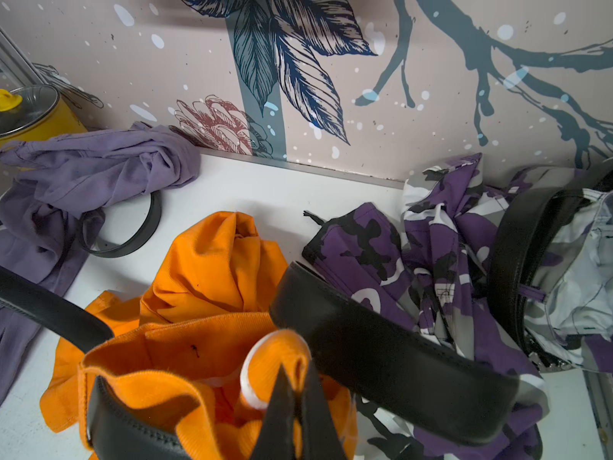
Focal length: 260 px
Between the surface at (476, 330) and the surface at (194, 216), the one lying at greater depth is the surface at (194, 216).
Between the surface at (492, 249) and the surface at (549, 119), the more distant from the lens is the surface at (549, 119).
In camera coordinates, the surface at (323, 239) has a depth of 46.1 cm.
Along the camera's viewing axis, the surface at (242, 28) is 42.1 cm out.
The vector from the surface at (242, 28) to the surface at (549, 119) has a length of 50.3 cm.
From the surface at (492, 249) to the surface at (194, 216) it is 49.2 cm.
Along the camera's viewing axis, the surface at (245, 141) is 60.4 cm out.
